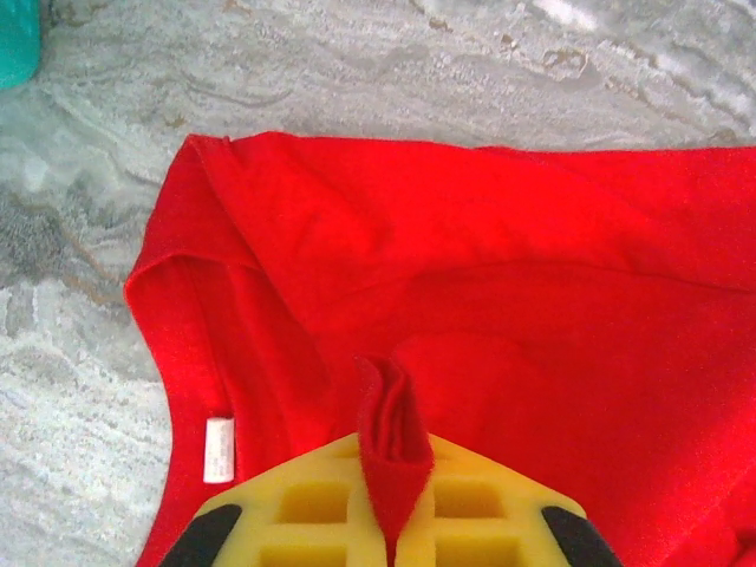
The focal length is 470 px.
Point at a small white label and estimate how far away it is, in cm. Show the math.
Position in the image: (219, 434)
Opposite edges: (218, 418), (218, 482)
Apparent size = 482 - 418 = 64 px
Physical size ≈ 2.7 cm
Distance from the camera = focal length × physical size / apparent size = 470 × 2.7 / 64 = 19.8 cm
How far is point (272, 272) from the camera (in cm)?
19.5
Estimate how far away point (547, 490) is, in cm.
6.6
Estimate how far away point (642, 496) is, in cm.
18.6
